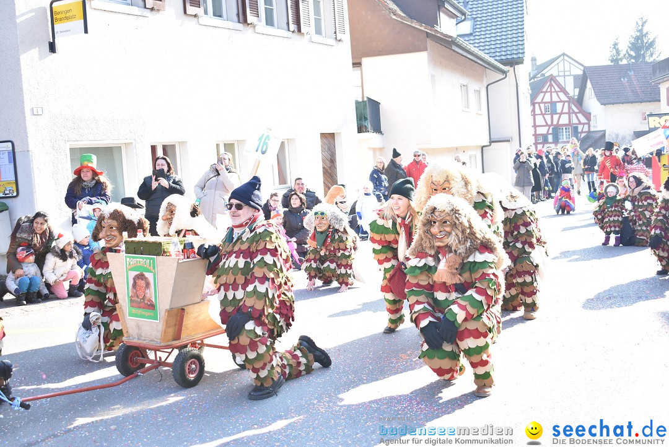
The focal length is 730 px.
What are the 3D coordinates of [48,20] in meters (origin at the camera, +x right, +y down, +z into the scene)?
(-4.55, -3.22, 11.67)

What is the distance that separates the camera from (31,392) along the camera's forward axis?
20.7 feet

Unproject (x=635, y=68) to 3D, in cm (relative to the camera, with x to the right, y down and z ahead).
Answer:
(2622, -1353, 6406)

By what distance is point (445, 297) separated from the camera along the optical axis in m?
5.71

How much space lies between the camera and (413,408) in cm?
541

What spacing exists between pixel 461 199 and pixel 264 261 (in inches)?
70.5

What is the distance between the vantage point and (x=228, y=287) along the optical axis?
5770mm

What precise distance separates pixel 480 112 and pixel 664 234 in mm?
23712

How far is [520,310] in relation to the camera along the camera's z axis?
8.60 meters

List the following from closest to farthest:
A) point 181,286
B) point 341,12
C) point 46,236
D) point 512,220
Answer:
point 181,286, point 512,220, point 46,236, point 341,12

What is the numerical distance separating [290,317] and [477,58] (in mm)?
24371

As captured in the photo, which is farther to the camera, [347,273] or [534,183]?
[534,183]

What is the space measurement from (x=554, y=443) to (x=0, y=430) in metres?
4.00

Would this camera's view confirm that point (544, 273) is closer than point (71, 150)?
Yes

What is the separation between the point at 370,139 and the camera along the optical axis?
78.4 feet

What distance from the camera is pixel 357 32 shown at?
2522cm

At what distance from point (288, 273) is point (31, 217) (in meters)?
6.17

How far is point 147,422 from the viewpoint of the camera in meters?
5.46

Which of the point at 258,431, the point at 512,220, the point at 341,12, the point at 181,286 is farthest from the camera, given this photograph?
the point at 341,12

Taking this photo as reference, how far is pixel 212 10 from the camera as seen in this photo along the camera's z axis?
15398 millimetres

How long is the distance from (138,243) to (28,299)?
5.15 metres

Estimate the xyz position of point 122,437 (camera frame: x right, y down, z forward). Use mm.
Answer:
(-1500, 1518, 5211)

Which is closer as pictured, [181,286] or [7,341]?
[181,286]
